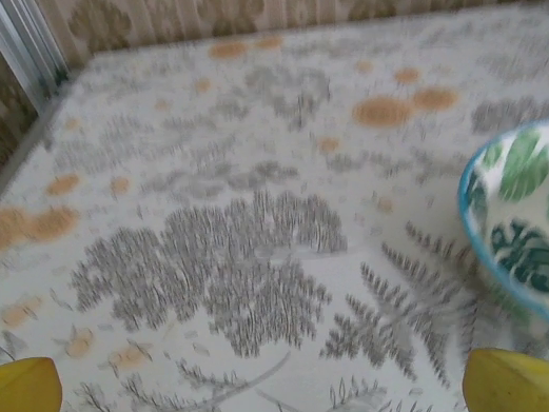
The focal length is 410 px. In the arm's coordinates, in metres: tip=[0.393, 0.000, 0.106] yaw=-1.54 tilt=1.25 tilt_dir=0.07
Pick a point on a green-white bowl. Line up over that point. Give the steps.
Green-white bowl: at (533, 224)
Spot straight below the gripper: below the image
Offset right in the image ≈ 0.125 m
Offset up in the image ≈ 0.096 m
Image right, in the arm's axes = (cos(yaw), sin(yaw)) = (cos(-1.54), sin(-1.54)) = (0.031, -1.000)
Image up, in the arm's axes = (-sin(yaw), cos(yaw)) = (1.000, 0.031)
Move = offset right * image right + offset up * image up = 0.125 * (0.031, -1.000) + 0.096 * (1.000, 0.031) = (0.100, -0.122) m
Target = tip + move = (0.393, 0.000) + (0.100, -0.122) = (0.493, -0.122) m
Length of the move = sqrt(0.100^2 + (-0.122)^2) = 0.158 m
Already lined up (within 0.02 m)? 0.158 >= 0.02, so no
